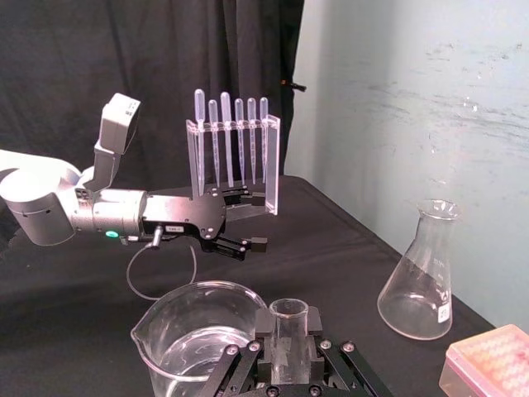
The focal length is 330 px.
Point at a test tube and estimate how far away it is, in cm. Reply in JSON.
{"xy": [289, 332], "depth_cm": 15.0}
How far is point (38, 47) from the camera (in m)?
1.02
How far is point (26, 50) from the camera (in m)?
1.01
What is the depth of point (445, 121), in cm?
71.7
